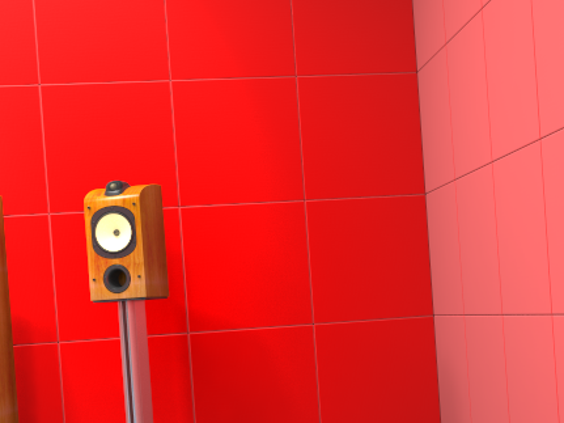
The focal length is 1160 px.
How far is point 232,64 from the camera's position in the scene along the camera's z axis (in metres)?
4.73

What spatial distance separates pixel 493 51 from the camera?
3.70m

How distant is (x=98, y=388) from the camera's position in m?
4.57

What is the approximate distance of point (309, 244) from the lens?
15.4ft

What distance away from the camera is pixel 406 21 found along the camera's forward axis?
4.82m

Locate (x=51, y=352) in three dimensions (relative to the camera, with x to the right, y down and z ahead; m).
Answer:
(-0.89, 0.55, 4.57)

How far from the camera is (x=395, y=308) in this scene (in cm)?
471

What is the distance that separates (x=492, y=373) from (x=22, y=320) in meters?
1.85

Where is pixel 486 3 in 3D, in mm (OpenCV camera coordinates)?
(658, -667, 3766)

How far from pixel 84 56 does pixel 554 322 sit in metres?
2.30

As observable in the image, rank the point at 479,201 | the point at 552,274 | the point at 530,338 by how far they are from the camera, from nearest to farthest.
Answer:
the point at 552,274
the point at 530,338
the point at 479,201

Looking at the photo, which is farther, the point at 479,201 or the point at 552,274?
the point at 479,201

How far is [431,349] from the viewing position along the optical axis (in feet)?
15.4

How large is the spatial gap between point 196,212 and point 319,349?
73cm

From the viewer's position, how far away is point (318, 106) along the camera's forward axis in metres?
4.75

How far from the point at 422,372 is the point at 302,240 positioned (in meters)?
0.73

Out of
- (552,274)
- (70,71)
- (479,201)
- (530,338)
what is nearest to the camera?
(552,274)

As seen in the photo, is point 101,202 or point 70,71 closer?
point 101,202

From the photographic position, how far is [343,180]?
4.74 meters

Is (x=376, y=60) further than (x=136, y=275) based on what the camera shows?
Yes

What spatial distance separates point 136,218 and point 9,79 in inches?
37.6

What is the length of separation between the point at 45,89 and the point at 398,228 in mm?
1488

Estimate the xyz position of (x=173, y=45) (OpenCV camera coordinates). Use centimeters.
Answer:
(-42, -65, 472)
